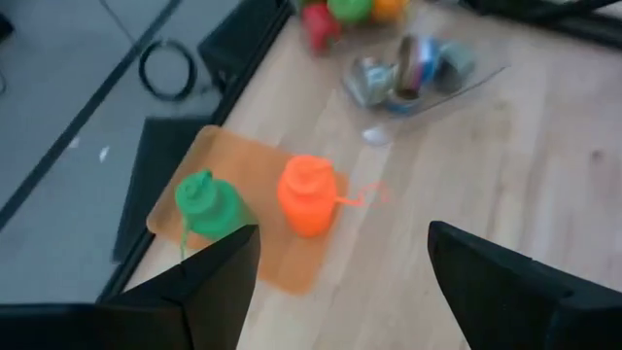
the tray near (292, 277) left-right relation to gripper: left
wrist image vertical delta from the gripper's centerline to the tray near (292, 277) (m): 0.244 down
fingertip plane to the tray near (292, 277) (m): 0.295
